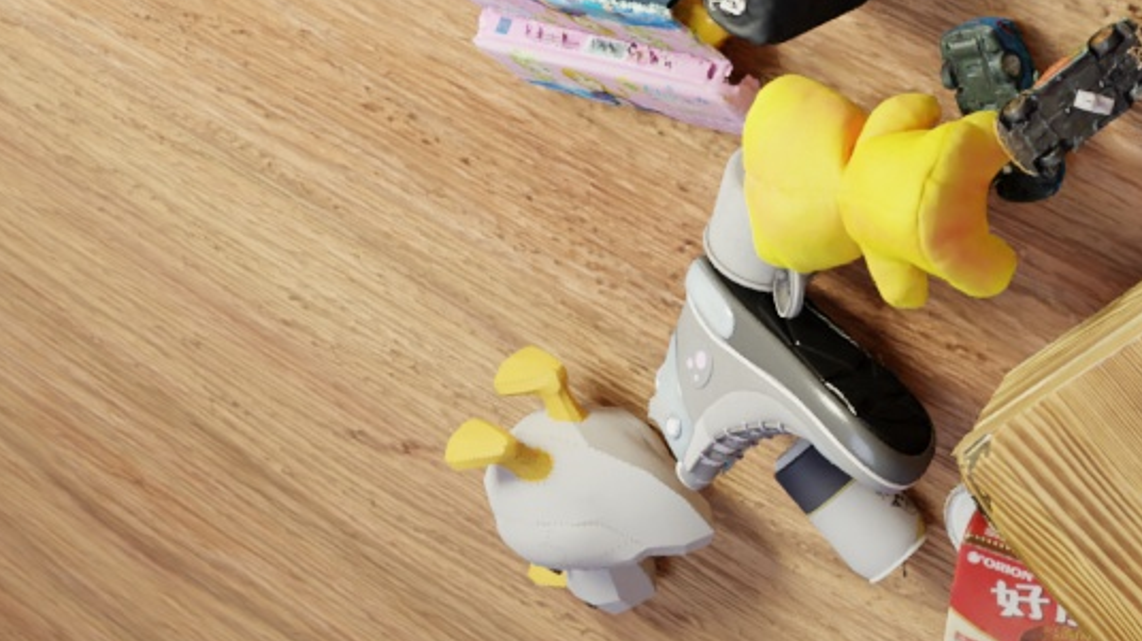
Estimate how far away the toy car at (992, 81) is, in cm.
119.1
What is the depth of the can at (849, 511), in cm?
143.8
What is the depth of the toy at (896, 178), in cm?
119.1
